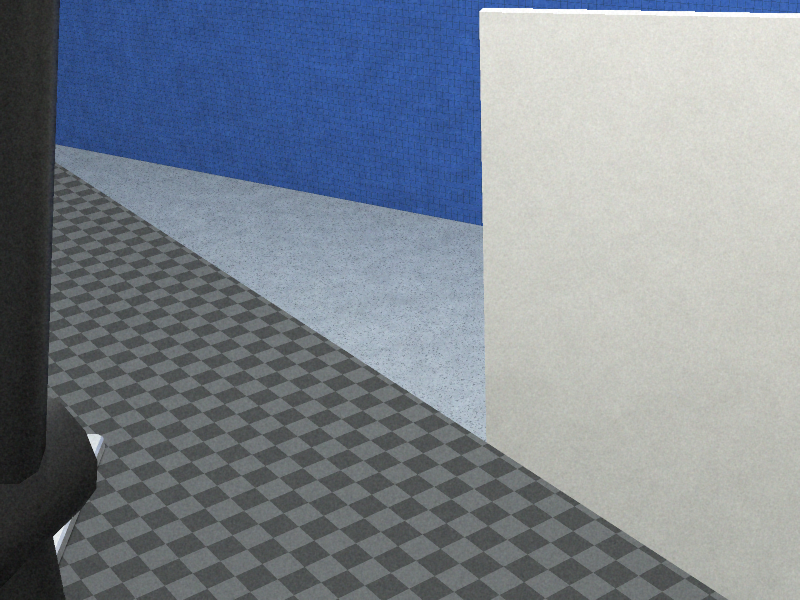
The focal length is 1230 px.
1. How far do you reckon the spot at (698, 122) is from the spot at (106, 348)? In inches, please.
23.7 inches.
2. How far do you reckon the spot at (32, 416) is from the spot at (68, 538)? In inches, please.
13.5 inches.
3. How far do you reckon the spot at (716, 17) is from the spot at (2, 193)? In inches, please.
31.6 inches.
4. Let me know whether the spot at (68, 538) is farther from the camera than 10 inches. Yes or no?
Yes.
